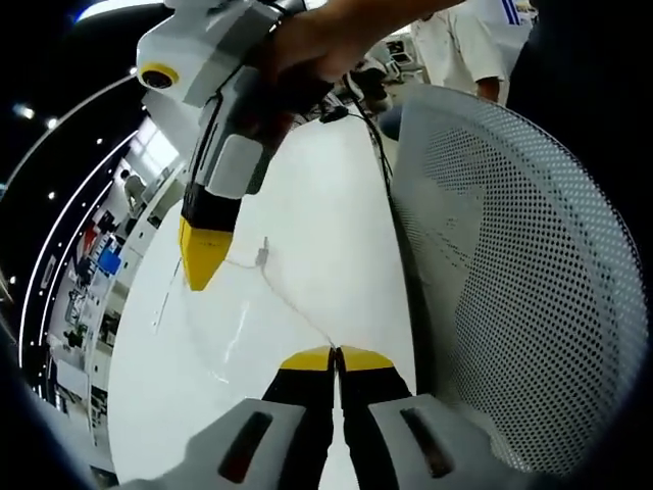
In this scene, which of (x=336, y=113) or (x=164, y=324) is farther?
(x=336, y=113)

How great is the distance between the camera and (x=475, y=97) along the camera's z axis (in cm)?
11.1

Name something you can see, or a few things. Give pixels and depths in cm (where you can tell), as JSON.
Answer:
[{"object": "white shirt", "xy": [459, 46]}, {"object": "white table", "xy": [327, 194], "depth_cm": 37.4}, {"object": "clear resealable bag", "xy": [245, 316]}]

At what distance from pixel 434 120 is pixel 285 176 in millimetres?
393

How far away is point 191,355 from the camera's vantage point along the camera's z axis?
0.953 ft

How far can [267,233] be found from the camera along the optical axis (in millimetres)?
384

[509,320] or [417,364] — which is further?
[417,364]

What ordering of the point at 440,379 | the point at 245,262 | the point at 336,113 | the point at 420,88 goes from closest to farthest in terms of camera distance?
the point at 440,379 < the point at 420,88 < the point at 245,262 < the point at 336,113

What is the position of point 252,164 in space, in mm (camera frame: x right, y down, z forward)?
(-40, -41, 97)

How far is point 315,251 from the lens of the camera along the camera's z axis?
305mm

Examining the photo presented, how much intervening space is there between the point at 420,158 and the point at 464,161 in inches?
2.72

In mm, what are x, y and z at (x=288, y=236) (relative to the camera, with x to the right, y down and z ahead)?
(-72, -16, 352)

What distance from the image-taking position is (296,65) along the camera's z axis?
0.320 ft

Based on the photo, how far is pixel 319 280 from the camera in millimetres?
273

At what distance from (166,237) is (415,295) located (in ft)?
3.205

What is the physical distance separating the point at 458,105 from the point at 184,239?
227mm

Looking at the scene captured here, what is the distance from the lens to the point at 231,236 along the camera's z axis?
0.116 metres

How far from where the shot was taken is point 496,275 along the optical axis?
0.383 feet
